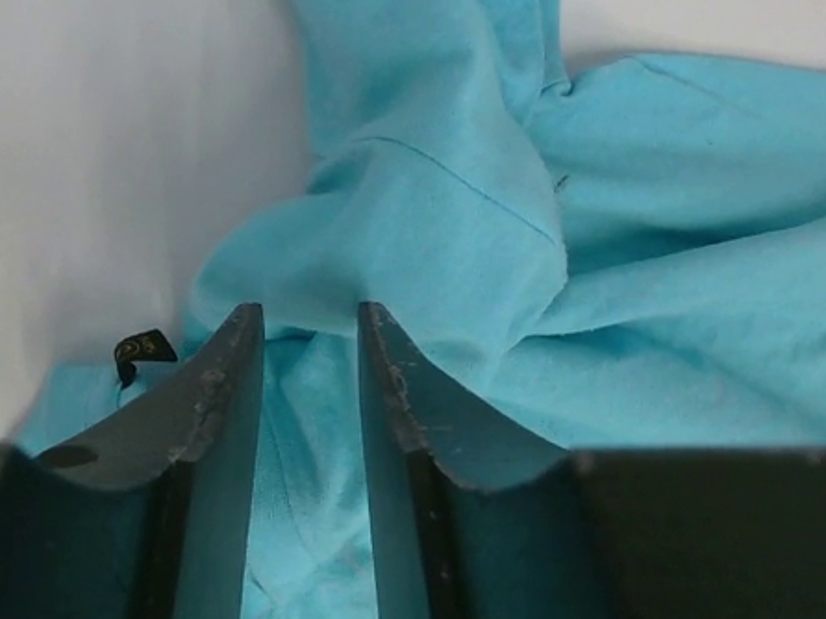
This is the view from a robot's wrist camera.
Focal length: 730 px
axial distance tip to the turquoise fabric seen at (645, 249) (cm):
5.2
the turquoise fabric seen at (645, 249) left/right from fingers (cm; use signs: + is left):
-10.1
